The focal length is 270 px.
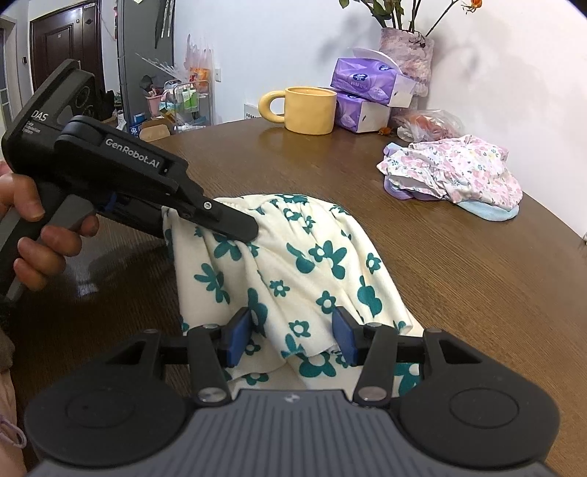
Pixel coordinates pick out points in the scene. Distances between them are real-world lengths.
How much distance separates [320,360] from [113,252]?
0.210m

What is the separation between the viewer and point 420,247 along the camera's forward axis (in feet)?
0.839

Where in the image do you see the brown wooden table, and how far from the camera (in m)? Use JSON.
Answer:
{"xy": [458, 286], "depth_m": 0.219}

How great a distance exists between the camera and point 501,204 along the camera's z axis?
0.308 metres

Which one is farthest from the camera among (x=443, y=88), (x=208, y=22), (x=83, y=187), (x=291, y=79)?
(x=208, y=22)

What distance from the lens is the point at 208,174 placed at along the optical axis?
0.337m

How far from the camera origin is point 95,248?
22.3 centimetres

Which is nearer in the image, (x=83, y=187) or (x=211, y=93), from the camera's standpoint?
(x=83, y=187)

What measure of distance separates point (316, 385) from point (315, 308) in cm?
4.3

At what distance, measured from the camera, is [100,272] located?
202 mm

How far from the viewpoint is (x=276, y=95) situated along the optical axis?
463mm

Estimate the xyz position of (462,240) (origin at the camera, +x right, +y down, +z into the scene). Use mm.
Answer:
(192, -11, 272)

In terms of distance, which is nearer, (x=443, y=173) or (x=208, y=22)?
(x=443, y=173)

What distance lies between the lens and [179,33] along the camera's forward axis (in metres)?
1.614

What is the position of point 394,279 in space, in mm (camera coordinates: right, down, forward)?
(85, 24, 222)

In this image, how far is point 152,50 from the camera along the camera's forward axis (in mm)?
1671

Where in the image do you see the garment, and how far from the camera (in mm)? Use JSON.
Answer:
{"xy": [293, 264], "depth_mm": 168}

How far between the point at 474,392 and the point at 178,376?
14.8cm
